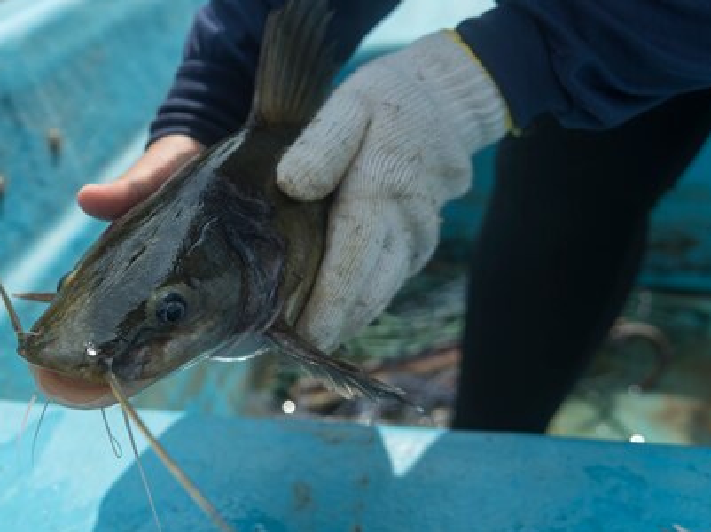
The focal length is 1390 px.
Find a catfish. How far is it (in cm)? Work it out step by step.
Location: (206, 247)
Edges: (96, 403), (330, 13)
Apparent size = sqrt((330 - 96)^2 + (403 - 13)^2) = 455 px
Actual size: about 21.9 cm
Depth = focal length * actual size / apparent size = 1390 * 21.9 / 455 = 66.9 cm
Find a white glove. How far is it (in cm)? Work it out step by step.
Location: (389, 174)
Edges: (311, 341), (453, 32)
Apparent size = sqrt((453 - 311)^2 + (341 - 32)^2) = 340 px
Actual size: about 16.7 cm
Depth = focal length * actual size / apparent size = 1390 * 16.7 / 340 = 68.3 cm
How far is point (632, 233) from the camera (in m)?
0.852
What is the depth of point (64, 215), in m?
0.990
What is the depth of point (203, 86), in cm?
80.3
